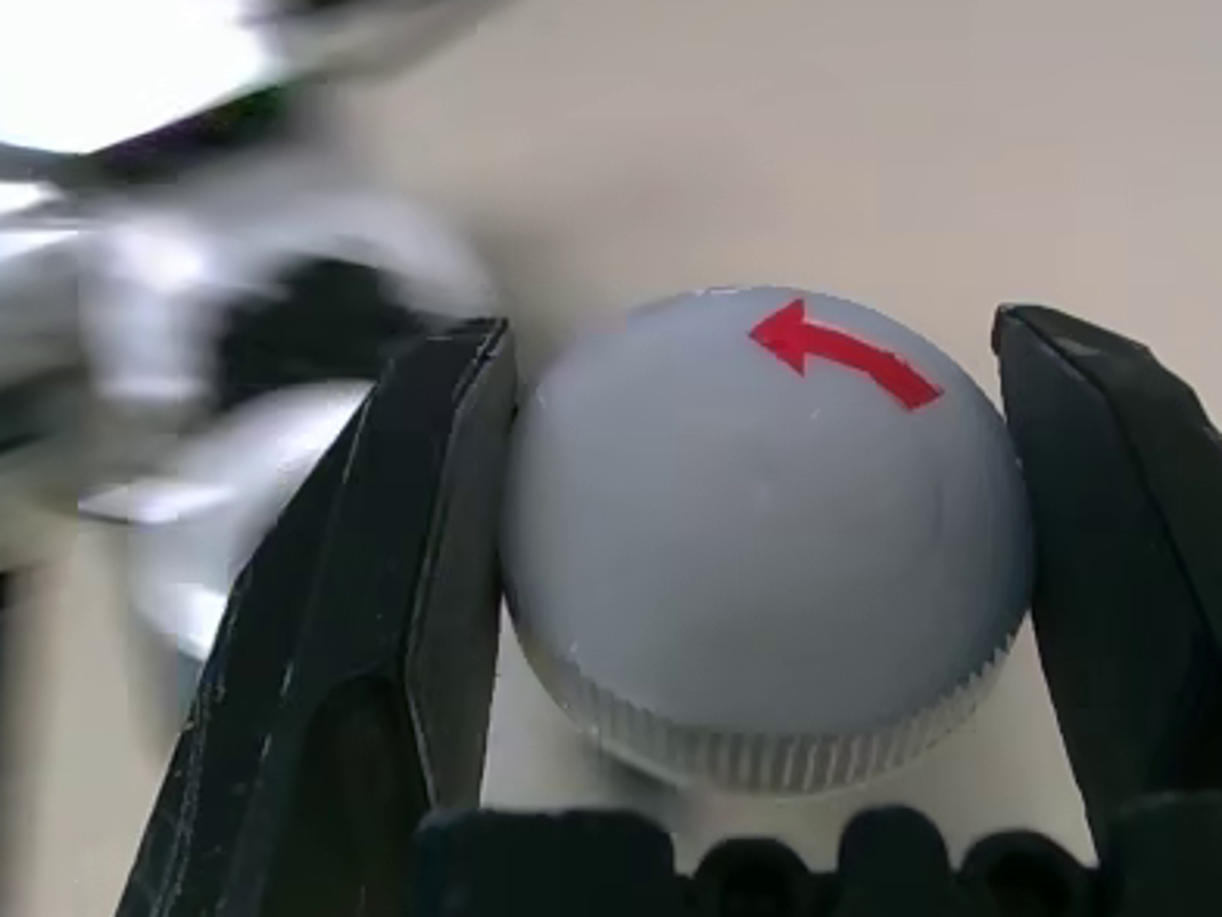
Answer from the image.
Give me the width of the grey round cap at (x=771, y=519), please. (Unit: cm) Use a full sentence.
The breadth of the grey round cap at (x=771, y=519) is about 4.7 cm.

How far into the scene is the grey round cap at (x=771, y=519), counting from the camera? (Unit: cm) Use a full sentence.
From the viewpoint of this photo, the grey round cap at (x=771, y=519) is 10.2 cm away.

